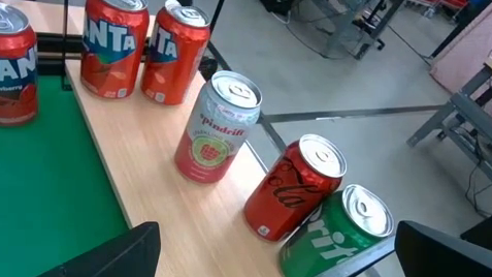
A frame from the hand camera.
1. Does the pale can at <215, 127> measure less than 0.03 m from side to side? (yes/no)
no
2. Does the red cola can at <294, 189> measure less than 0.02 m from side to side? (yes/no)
no
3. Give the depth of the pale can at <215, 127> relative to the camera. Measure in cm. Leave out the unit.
33.2
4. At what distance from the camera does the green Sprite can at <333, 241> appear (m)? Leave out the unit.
0.302
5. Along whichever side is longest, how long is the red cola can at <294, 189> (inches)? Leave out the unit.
5.1
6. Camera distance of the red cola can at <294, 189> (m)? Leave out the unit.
0.326
